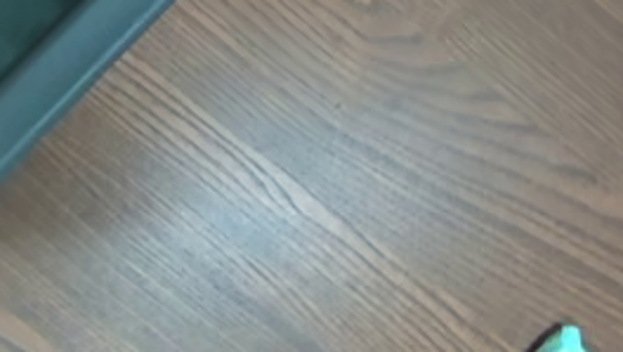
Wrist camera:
what depth is the point at column 230, row 272 at
Measure in inches. Number only. 18.2
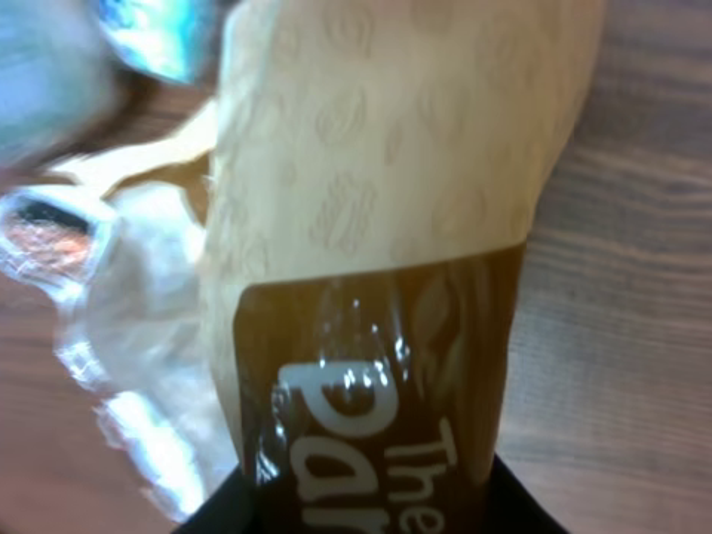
what depth is the point at column 169, row 244 at
Measure in inches. Number only. 6.6
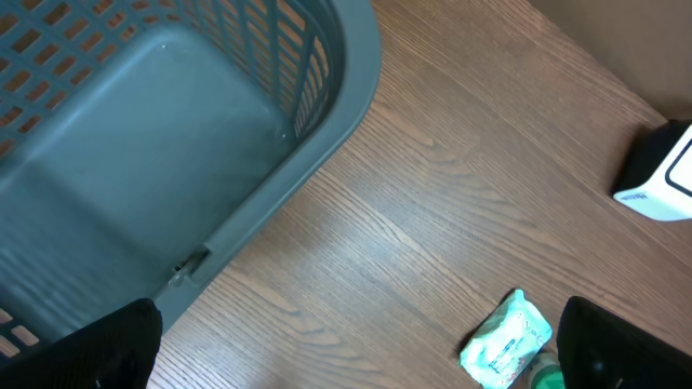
what depth is the point at column 129, row 357 at
Measure in inches. Number only. 3.1
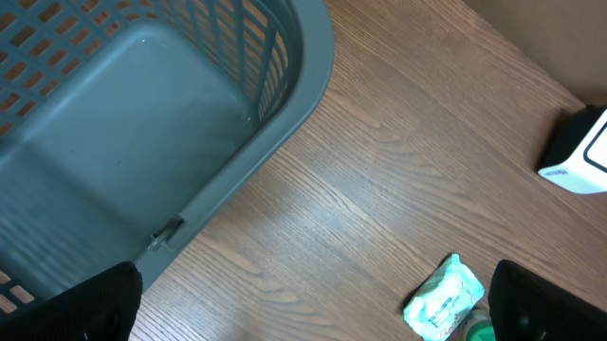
what depth is the point at column 575, row 220 at
Measure in inches. Number only. 20.0
